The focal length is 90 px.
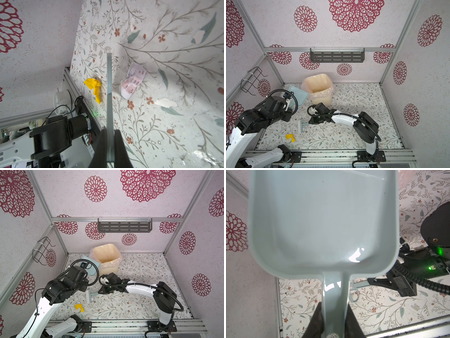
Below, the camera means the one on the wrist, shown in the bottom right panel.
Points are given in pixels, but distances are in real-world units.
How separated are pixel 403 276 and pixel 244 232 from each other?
635 mm

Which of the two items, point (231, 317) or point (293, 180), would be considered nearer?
point (293, 180)

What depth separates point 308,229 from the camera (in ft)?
0.28

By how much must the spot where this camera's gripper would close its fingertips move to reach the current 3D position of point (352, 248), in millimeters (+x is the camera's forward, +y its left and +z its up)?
(1, -20, 56)

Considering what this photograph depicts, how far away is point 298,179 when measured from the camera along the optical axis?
8.1 cm

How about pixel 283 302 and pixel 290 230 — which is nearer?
pixel 290 230

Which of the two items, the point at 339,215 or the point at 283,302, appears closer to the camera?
the point at 339,215

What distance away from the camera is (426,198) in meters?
0.45

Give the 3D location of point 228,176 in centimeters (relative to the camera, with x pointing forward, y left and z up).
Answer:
(40.3, 50.1, 33.3)

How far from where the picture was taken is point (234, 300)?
1.034 ft

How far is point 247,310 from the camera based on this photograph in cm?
34.7

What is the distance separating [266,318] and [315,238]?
530mm

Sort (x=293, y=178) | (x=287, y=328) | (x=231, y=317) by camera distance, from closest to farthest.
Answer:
1. (x=293, y=178)
2. (x=231, y=317)
3. (x=287, y=328)

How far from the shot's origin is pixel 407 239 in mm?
412

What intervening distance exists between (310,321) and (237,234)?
21.63 inches

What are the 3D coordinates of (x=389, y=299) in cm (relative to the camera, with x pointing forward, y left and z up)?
(36.7, -19.1, -16.0)

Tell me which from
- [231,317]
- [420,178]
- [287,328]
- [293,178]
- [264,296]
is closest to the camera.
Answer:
[293,178]

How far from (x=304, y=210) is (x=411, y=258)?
22.1 cm

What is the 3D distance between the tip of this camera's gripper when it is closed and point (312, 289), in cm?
35.7

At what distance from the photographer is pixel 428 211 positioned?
0.43 meters

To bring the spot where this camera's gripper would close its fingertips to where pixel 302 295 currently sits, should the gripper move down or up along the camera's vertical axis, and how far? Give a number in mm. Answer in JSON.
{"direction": "down", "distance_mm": 124}

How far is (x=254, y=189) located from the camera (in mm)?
61

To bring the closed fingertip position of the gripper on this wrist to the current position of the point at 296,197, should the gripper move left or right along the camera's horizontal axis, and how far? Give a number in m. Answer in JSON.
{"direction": "left", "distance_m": 0.031}

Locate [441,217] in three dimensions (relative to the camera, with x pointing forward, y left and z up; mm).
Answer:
(141, -144, 48)

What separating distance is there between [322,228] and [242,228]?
1.822ft

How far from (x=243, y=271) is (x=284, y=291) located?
0.18 metres

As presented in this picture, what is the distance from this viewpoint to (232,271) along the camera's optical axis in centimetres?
33.3
